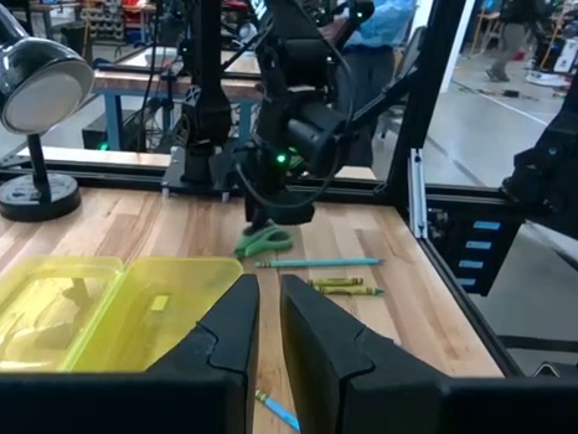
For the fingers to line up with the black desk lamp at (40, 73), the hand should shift 231 mm to the left.
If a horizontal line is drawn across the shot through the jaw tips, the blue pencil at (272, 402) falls below it.
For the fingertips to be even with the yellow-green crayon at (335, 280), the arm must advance 377 mm.
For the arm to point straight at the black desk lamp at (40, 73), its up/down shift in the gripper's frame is 64 mm up.
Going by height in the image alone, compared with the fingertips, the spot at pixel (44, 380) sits lower.
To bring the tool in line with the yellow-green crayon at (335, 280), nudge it right.
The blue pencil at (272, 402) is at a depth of 368 mm.
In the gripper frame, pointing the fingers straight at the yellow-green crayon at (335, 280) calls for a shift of 118 mm to the right and 192 mm down.
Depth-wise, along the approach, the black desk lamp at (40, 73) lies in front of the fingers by 378 mm.
